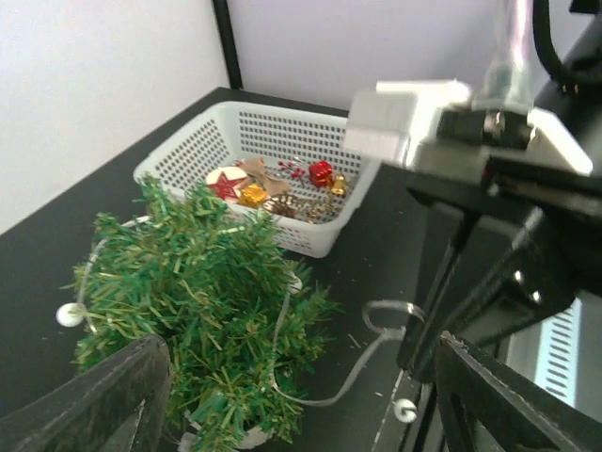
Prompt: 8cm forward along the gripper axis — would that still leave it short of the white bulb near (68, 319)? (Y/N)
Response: Y

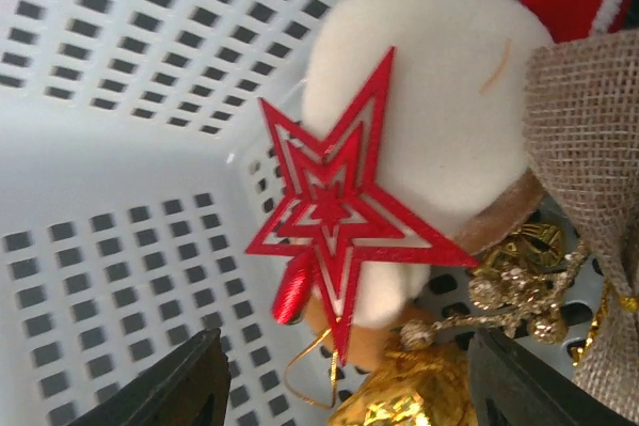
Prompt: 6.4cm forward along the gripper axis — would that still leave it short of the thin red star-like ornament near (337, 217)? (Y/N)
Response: N

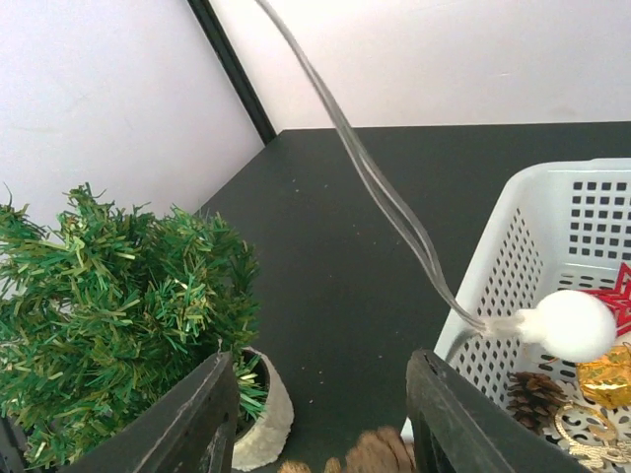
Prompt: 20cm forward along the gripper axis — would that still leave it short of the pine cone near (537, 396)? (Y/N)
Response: N

